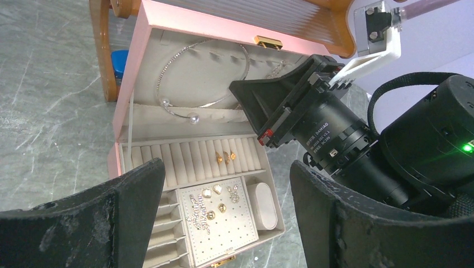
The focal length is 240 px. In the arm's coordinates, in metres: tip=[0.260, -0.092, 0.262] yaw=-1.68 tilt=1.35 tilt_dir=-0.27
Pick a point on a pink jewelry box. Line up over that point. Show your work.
Pink jewelry box: at (155, 134)
Where the gripper would land: (130, 206)
Error right in the image: about -0.001 m
Error up in the image: about 0.081 m
Image right, in the arm's axes = (cos(yaw), sin(yaw)) = (cos(-1.68), sin(-1.68)) = (-0.109, -0.994)
Image up, in the arm's axes = (-sin(yaw), cos(yaw)) = (0.994, -0.109)
Move = error right * image right + error up * image up = -0.001 * (-0.109, -0.994) + 0.081 * (0.994, -0.109) = (0.081, -0.008) m
Target = tip + move = (0.260, -0.092) + (0.081, -0.008) = (0.341, -0.100) m
Length of the move = sqrt(0.081^2 + (-0.008)^2) = 0.081 m
Lined up already (within 0.02 m)? 0.081 >= 0.02, so no
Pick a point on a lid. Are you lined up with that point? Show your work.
Lid: at (203, 63)
Where the gripper would land: (130, 206)
Error right in the image: about 0.007 m
Error up in the image: about 0.122 m
Image right, in the arm's axes = (cos(yaw), sin(yaw)) = (cos(-1.68), sin(-1.68)) = (-0.109, -0.994)
Image up, in the arm's axes = (-sin(yaw), cos(yaw)) = (0.994, -0.109)
Move = error right * image right + error up * image up = 0.007 * (-0.109, -0.994) + 0.122 * (0.994, -0.109) = (0.121, -0.020) m
Target = tip + move = (0.260, -0.092) + (0.121, -0.020) = (0.381, -0.112) m
Length of the move = sqrt(0.121^2 + (-0.020)^2) = 0.123 m
Lined up (within 0.02 m)? 0.123 >= 0.02, so no
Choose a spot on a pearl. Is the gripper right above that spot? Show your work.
Pearl: at (193, 115)
Where the gripper would land: (130, 206)
Error right in the image: about 0.033 m
Error up in the image: about 0.102 m
Image right, in the arm's axes = (cos(yaw), sin(yaw)) = (cos(-1.68), sin(-1.68)) = (-0.109, -0.994)
Image up, in the arm's axes = (-sin(yaw), cos(yaw)) = (0.994, -0.109)
Move = error right * image right + error up * image up = 0.033 * (-0.109, -0.994) + 0.102 * (0.994, -0.109) = (0.098, -0.044) m
Target = tip + move = (0.260, -0.092) + (0.098, -0.044) = (0.358, -0.136) m
Length of the move = sqrt(0.098^2 + (-0.044)^2) = 0.107 m
Lined up (within 0.02 m)? 0.107 >= 0.02, so no
